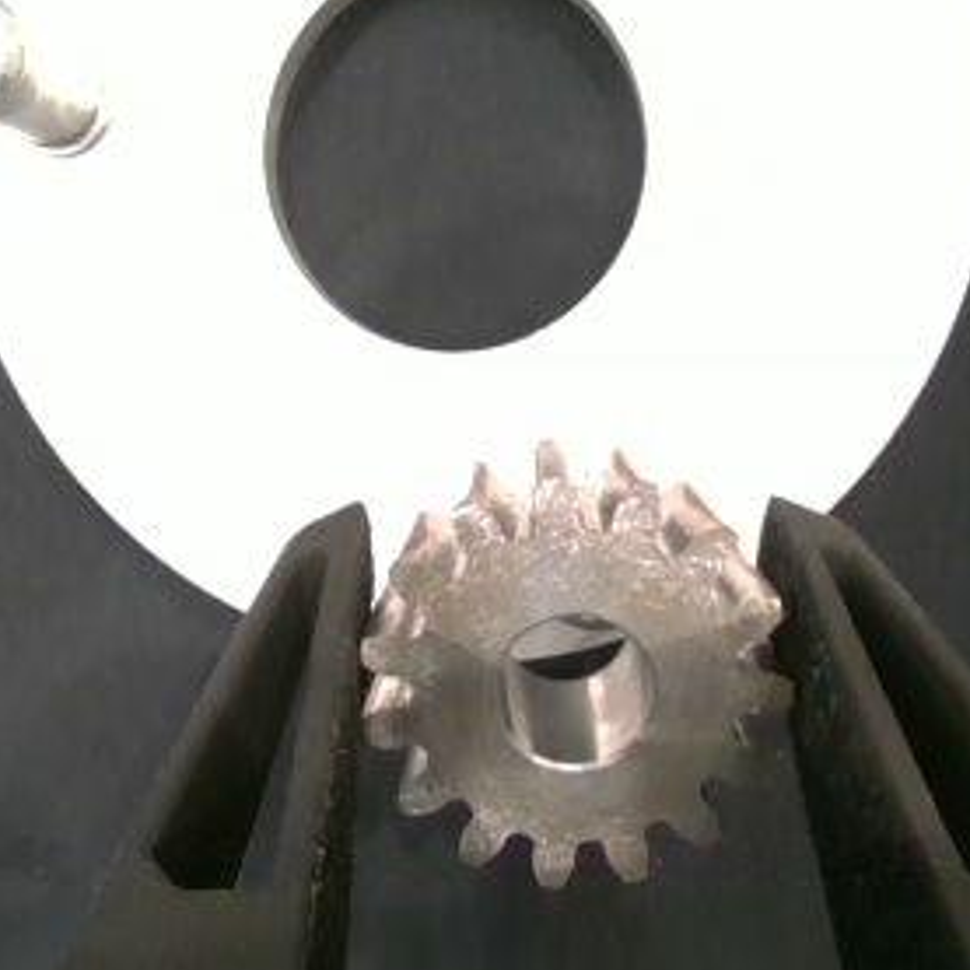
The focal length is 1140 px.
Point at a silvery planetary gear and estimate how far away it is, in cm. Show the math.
Pixel: (572, 705)
Opposite edges: (469, 858), (667, 491)
Size in pixels = sqrt((667 - 469)**2 + (858 - 491)**2) = 417 px
Physical size ~ 4.0 cm
Distance = focal length * physical size / size in pixels = 1140 * 4.0 / 417 = 10.9 cm
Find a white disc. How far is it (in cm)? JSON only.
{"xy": [793, 246], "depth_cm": 14.5}
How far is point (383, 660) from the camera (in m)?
0.106
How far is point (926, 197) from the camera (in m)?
0.144
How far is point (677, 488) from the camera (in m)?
0.105
